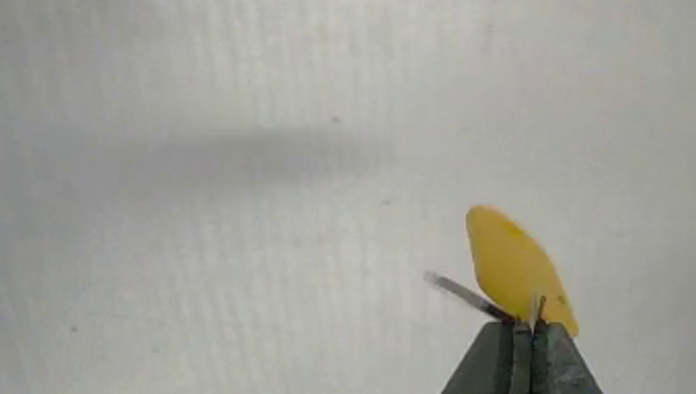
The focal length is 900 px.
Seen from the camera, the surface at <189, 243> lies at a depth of 0.25 metres.
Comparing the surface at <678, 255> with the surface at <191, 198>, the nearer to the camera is the surface at <191, 198>.
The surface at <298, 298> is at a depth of 0.26 metres.
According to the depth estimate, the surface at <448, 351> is 0.28 metres from the camera.
